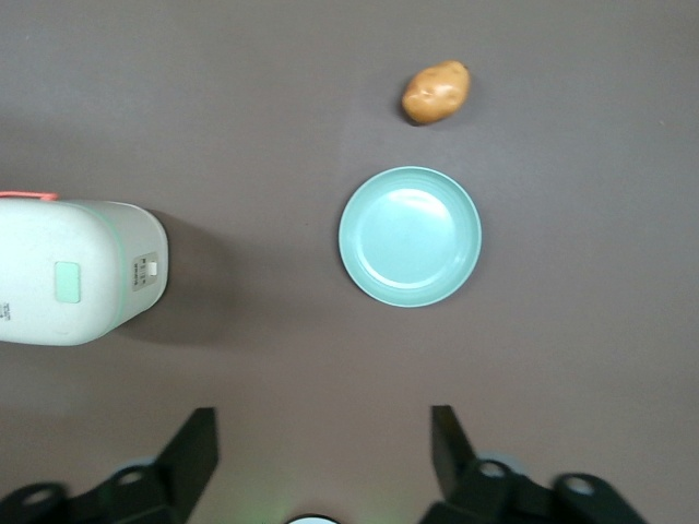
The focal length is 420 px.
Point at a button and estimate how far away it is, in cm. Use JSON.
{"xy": [67, 270], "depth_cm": 44.3}
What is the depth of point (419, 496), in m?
0.68
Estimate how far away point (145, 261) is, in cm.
53.4
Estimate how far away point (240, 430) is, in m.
0.66
